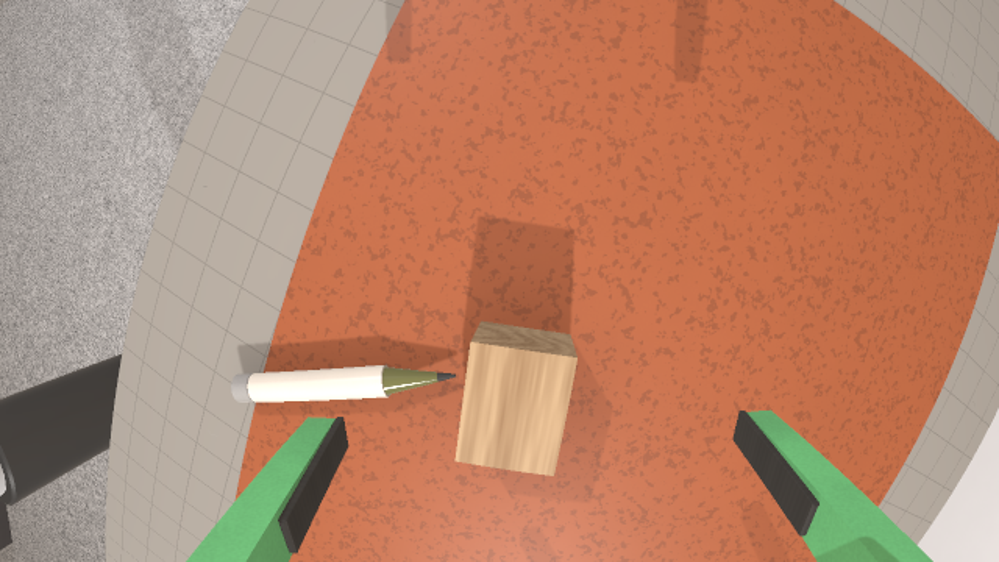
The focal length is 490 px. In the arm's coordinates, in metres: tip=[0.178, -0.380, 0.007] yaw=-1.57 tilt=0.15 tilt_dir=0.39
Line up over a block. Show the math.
Block: pixel (515, 398)
Where the gripper would land: (543, 367)
Error right in the image ≈ -0.009 m
Error up in the image ≈ -0.012 m
Image right, in the arm's axes = (cos(yaw), sin(yaw)) = (cos(-1.57), sin(-1.57)) = (0.001, -1.000)
Image up, in the arm's axes = (-sin(yaw), cos(yaw)) = (1.000, 0.001)
Move = error right * image right + error up * image up = -0.009 * (0.001, -1.000) + (-0.012) * (1.000, 0.001) = (-0.012, 0.009) m
New position = tip + move = (0.178, -0.380) + (-0.012, 0.009) = (0.166, -0.371) m
Length of the move = sqrt((-0.012)^2 + 0.009^2) = 0.015 m
Lined up to begin with (within 0.02 m)? 0.015 < 0.02, so yes
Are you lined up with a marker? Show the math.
Marker: pixel (330, 384)
Where the gripper would land: (543, 367)
Error right in the image ≈ -0.089 m
Error up in the image ≈ -0.018 m
Image right, in the arm's axes = (cos(yaw), sin(yaw)) = (cos(-1.57), sin(-1.57)) = (0.001, -1.000)
Image up, in the arm's axes = (-sin(yaw), cos(yaw)) = (1.000, 0.001)
Move = error right * image right + error up * image up = -0.089 * (0.001, -1.000) + (-0.018) * (1.000, 0.001) = (-0.018, 0.089) m
New position = tip + move = (0.178, -0.380) + (-0.018, 0.089) = (0.160, -0.291) m
Length of the move = sqrt((-0.018)^2 + 0.089^2) = 0.091 m
Lined up (within 0.02 m)? 0.091 >= 0.02, so no
